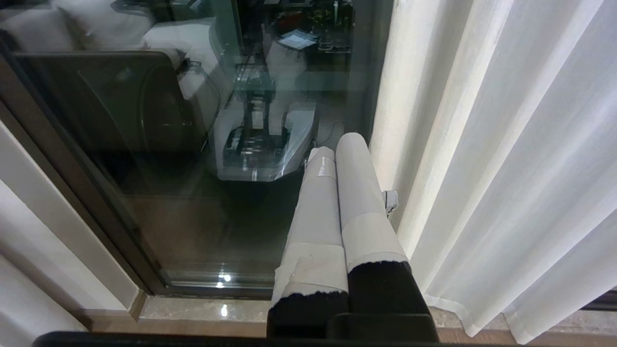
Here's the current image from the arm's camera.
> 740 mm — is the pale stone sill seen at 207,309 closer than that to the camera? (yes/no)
no
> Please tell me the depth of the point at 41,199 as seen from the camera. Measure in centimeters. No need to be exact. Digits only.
77
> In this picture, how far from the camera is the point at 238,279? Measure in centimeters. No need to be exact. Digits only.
113
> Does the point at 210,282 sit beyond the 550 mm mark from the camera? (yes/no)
yes
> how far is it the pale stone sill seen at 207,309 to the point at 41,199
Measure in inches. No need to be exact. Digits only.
25
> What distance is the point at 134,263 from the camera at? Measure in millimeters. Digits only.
1042
